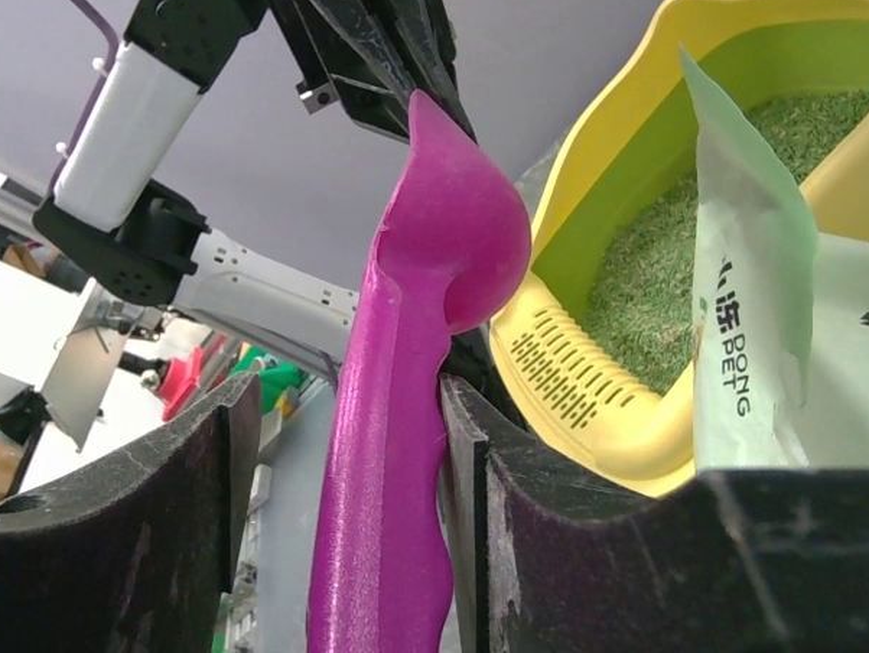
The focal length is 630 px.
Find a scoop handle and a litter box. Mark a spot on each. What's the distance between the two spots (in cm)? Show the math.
Scoop handle: at (381, 551), depth ≈ 10.3 cm
Litter box: at (814, 32), depth ≈ 44.5 cm
Difference in the image plane ≈ 39.4 cm
Depth difference = 44.5 - 10.3 = 34.2 cm
Total distance = √(difference in the image plane² + depth difference²) = √(39.4² + 34.2²) = 52.2 cm
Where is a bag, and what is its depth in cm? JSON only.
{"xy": [832, 314], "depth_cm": 26.6}
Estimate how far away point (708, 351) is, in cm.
26.3
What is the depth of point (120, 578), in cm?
6.7
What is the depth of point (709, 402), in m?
0.255
